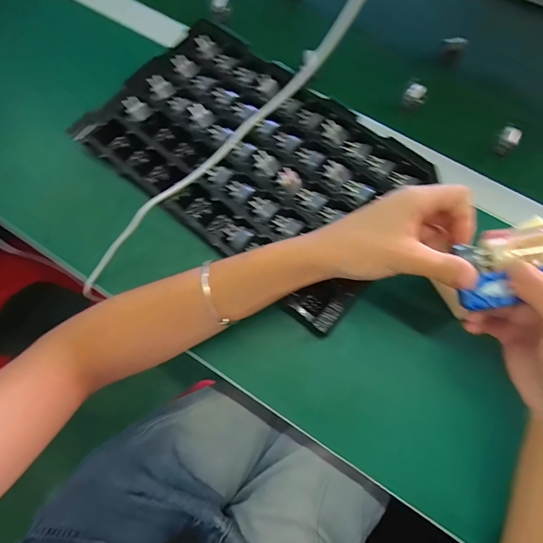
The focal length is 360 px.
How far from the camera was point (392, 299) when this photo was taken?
1.161 ft

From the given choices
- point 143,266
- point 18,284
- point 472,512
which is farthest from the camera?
point 18,284

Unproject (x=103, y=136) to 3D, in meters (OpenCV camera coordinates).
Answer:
(-0.190, -0.152, 0.405)

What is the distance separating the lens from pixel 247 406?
477 millimetres

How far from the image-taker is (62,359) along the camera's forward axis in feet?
0.91

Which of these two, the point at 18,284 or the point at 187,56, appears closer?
the point at 187,56

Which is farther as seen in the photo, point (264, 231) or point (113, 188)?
point (113, 188)

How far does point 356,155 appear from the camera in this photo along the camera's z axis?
0.39 metres

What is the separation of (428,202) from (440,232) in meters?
0.05

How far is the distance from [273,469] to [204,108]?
42.5 cm

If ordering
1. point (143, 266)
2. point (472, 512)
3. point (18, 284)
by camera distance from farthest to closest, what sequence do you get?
point (18, 284) > point (143, 266) > point (472, 512)

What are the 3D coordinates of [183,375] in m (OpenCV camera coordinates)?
(-0.207, 0.244, 0.844)

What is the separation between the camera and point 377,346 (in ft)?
1.19

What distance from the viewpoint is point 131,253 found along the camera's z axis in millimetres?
386

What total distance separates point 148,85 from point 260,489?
492 mm

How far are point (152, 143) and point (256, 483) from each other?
41.4 centimetres

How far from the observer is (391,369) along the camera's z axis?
0.36 m

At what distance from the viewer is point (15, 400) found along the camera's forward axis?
0.819 feet

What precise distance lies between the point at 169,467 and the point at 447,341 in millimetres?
334

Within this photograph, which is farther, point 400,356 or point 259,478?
point 259,478

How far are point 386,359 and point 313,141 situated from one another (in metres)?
0.25

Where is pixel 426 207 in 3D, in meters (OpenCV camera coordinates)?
(0.116, -0.048, 0.268)

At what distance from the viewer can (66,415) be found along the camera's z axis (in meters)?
0.29
